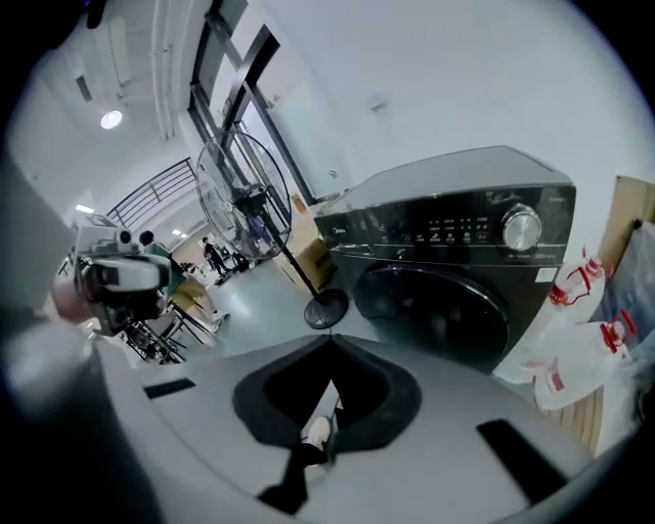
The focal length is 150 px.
[INFO] nearer item, point (x=239, y=298) vs point (x=350, y=241): point (x=350, y=241)
[INFO] point (x=223, y=347) depth (m): 1.54
[INFO] more remote of point (x=349, y=257) and point (x=243, y=303): point (x=243, y=303)
[INFO] estimated 3D distance, point (x=239, y=298) to point (x=223, y=347) (m): 1.01
[INFO] viewer distance to point (x=374, y=263) (m): 0.41
[INFO] sensor-to-point (x=271, y=277) distance (m): 2.47
[INFO] point (x=271, y=277)–point (x=349, y=257) distance (m): 2.27
